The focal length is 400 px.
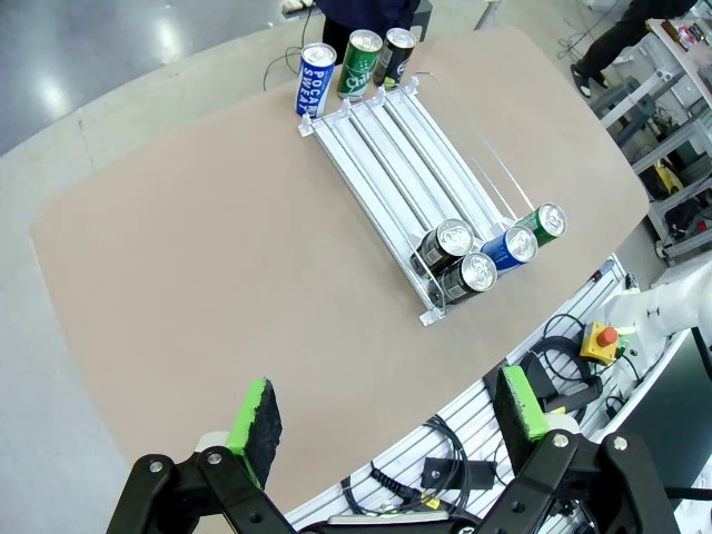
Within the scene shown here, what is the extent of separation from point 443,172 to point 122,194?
1.732 feet

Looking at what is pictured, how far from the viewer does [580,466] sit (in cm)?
9.0

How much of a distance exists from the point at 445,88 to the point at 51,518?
6.129 ft

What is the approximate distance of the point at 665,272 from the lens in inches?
74.15

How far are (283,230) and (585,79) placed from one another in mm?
2492

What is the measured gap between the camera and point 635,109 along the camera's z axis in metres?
1.646

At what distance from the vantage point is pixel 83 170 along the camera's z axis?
1.371 meters

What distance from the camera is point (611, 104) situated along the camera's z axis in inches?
69.68

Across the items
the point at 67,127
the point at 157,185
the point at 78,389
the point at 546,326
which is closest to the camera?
the point at 157,185

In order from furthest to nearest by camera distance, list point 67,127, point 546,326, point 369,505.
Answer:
1. point 67,127
2. point 546,326
3. point 369,505

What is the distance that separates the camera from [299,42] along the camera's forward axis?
1792mm

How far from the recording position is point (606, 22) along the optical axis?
2.538 meters

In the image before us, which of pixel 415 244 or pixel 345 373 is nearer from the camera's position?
pixel 345 373

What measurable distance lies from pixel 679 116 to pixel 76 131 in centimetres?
411.2

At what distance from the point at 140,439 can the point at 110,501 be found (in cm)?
102.4

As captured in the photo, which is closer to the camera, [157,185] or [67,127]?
[157,185]

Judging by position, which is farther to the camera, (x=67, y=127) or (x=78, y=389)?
(x=67, y=127)

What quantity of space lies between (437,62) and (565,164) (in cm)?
34.3

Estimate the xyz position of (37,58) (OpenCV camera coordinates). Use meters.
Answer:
(-1.713, -1.151, 1.444)

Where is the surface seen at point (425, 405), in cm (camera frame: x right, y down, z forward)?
(10.3, 19.6, 56.5)

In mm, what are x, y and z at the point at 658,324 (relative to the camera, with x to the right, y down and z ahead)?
(651, 112, 689)

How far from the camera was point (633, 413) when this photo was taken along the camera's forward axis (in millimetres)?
730

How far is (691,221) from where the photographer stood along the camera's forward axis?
5.772ft
